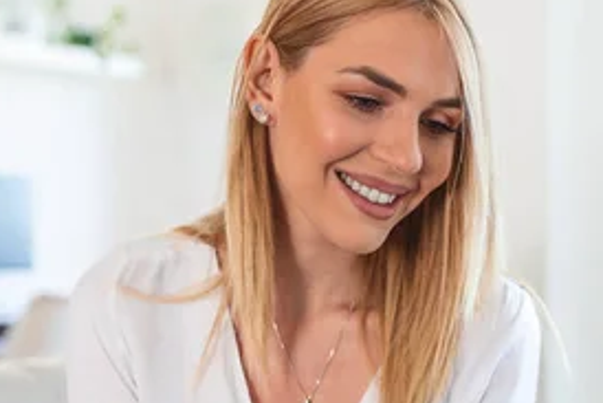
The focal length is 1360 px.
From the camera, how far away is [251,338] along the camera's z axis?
3.96 ft

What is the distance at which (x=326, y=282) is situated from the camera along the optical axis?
4.23ft

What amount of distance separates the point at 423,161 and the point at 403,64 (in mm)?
83

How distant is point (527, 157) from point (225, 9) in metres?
3.16

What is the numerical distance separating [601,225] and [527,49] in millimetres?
312

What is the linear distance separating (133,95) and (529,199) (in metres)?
3.46

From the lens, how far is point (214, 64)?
5331 mm

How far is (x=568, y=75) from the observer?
2234 millimetres

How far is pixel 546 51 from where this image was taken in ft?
7.18

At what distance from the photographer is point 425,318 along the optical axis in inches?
48.2

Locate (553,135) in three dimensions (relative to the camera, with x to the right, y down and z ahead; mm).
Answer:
(407, -108, 2191)

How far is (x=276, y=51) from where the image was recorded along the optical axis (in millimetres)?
1184

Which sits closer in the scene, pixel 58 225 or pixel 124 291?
pixel 124 291

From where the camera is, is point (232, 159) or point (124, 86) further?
point (124, 86)

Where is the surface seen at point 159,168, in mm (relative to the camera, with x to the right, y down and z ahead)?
(-561, -129, 5513)

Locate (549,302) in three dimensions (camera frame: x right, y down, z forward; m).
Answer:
(0.40, 0.16, 2.19)

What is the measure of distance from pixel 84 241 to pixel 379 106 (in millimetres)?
4292

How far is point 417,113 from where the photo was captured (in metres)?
1.12

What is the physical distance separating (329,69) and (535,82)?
1123mm

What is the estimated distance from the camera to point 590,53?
2.22 metres
